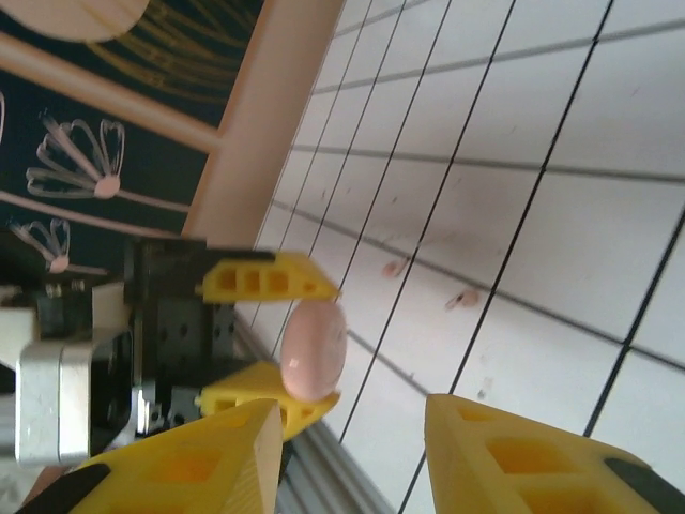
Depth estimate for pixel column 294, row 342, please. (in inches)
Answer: Approximately 7.4 inches.
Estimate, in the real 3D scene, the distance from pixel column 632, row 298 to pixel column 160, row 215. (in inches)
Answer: Approximately 27.7 inches.
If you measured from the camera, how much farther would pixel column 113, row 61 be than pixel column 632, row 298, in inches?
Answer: Approximately 16.1 inches.
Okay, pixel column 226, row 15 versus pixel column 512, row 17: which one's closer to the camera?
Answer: Pixel column 512, row 17.
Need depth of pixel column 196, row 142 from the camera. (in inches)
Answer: Approximately 29.1 inches.
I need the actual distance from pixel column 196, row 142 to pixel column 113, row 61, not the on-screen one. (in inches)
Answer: Approximately 6.6 inches.
